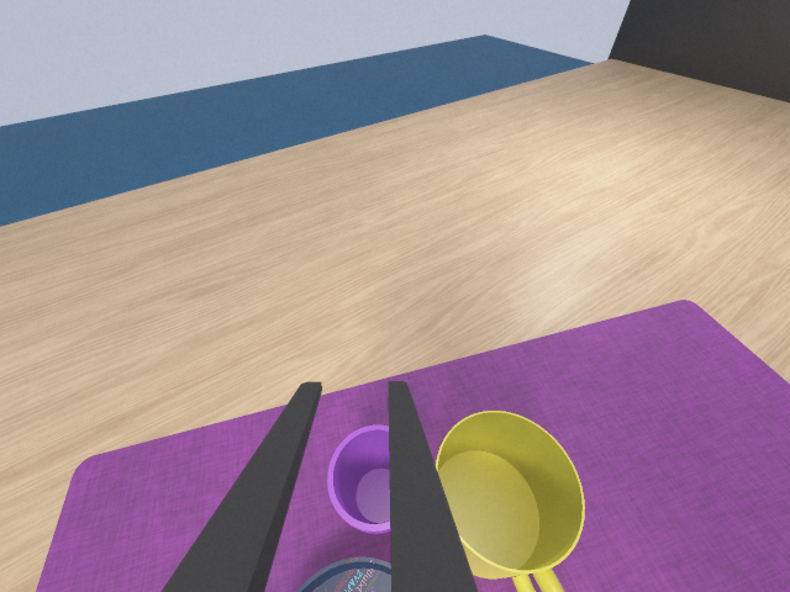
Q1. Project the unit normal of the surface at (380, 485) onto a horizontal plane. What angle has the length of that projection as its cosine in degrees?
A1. 90

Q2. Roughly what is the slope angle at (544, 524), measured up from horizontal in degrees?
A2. 88

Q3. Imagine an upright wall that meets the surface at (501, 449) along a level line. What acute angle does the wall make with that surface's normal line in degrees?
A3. 89

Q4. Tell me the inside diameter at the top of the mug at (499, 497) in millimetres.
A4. 77

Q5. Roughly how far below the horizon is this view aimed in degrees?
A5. 48

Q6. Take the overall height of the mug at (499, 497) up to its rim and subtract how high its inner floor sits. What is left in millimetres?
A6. 72

